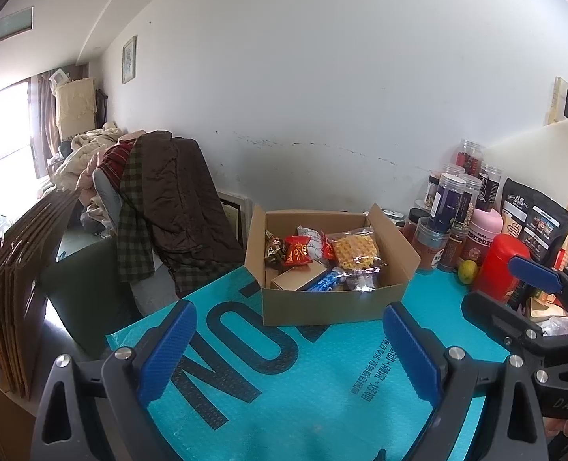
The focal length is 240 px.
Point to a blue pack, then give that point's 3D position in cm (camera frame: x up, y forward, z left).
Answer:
(323, 282), at (-9.1, 41.7, -7.0)

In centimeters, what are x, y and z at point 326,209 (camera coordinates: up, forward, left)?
(7.4, 83.2, -14.7)

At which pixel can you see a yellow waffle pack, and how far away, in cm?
(355, 251), 43.7 cm

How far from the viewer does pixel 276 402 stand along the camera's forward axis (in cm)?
25.4

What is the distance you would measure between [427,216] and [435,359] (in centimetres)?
54.6

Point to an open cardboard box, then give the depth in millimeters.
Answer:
[328, 302], 333 millimeters

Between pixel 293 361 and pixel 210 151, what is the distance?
3.375ft

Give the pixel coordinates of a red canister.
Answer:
[500,268]

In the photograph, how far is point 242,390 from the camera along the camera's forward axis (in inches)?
10.49

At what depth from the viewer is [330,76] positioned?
0.622m

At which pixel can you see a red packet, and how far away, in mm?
[297,251], 442 mm

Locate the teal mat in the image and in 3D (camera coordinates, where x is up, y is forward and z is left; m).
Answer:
[308,380], at (-0.204, 0.284, -0.033)

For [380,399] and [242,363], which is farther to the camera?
[242,363]

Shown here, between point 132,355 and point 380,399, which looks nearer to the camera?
point 132,355

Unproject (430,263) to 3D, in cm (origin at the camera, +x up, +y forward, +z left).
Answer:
(-7.3, 46.2, -32.4)

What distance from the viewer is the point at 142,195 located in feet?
2.252

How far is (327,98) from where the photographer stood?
2.175 ft

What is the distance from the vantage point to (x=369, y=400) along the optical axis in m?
0.250

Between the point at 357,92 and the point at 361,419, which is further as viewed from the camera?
the point at 357,92

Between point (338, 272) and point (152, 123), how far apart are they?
5.138 ft

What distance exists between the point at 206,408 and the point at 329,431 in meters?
0.157

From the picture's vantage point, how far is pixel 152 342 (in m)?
0.076

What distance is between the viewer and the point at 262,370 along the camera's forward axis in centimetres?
29.7
